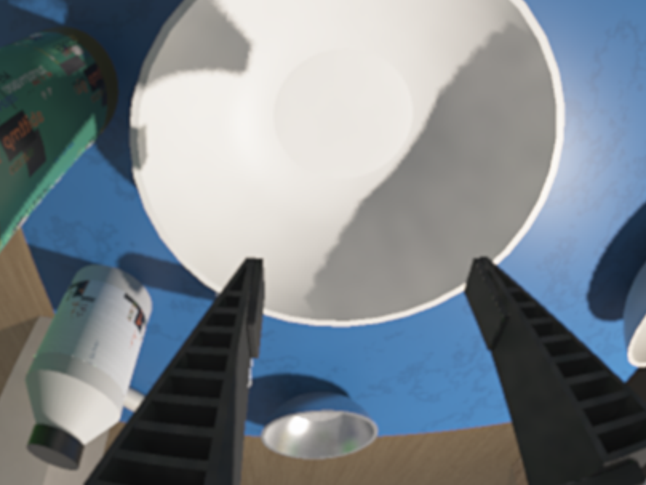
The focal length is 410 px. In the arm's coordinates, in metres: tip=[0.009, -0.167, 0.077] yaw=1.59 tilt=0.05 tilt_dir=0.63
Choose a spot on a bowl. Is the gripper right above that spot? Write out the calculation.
Bowl: pixel (347, 122)
Where the gripper would land: (338, 140)
Gap right in the image ≈ 0.004 m
Gap up in the image ≈ 0.010 m
Image right, in the arm's axes = (cos(yaw), sin(yaw)) = (cos(1.59), sin(1.59)) = (-0.019, 1.000)
Image up, in the arm's axes = (-sin(yaw), cos(yaw)) = (-1.000, -0.019)
Move = gap right * image right + gap up * image up = 0.004 * (-0.019, 1.000) + 0.010 * (-1.000, -0.019) = (-0.010, 0.004) m
Goal = tip + move = (0.009, -0.167) + (-0.010, 0.004) = (-0.001, -0.163) m
Distance to move = sqrt((-0.010)^2 + 0.004^2) = 0.011 m
Lined up (within 0.02 m)? 0.011 < 0.02, so yes
